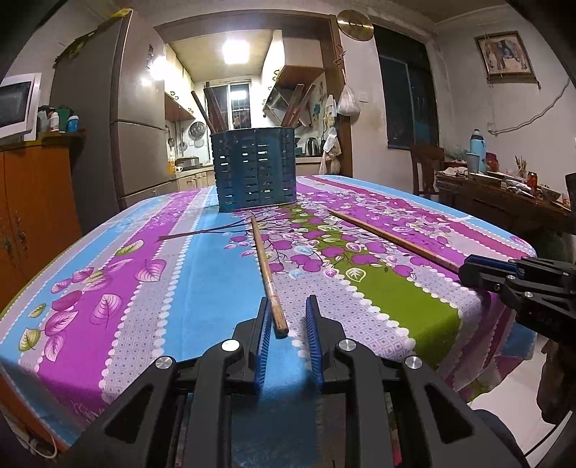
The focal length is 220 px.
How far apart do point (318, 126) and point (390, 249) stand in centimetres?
216.4

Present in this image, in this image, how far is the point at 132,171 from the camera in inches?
31.45

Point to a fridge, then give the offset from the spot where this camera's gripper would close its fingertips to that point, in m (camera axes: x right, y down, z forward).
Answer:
[119, 137], offset (-0.716, -0.496, 0.529)

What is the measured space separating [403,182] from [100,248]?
2.066m

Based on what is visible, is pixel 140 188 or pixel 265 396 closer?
pixel 265 396

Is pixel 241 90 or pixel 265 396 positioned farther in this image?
pixel 241 90

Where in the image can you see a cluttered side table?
(504, 194)

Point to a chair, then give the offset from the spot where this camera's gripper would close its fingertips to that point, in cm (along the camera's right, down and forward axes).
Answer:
[425, 166], offset (126.9, -76.2, 152.5)

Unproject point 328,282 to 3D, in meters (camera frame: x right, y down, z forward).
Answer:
(0.031, 0.027, 0.161)

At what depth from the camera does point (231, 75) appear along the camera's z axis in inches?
106.38

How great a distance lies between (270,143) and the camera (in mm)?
343

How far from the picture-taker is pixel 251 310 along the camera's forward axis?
0.136m

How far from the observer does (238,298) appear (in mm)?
148

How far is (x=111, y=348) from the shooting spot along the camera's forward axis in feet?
0.315

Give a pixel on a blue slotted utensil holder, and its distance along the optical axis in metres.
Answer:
(256, 168), 0.356 metres

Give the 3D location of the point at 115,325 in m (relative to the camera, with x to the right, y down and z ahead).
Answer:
(-0.123, 0.057, 0.116)

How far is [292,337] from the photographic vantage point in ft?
0.372

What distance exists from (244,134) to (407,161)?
186.2 cm

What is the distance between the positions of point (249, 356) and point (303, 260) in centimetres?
12.7

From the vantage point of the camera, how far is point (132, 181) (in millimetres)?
805

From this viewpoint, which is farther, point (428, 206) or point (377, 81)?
point (377, 81)
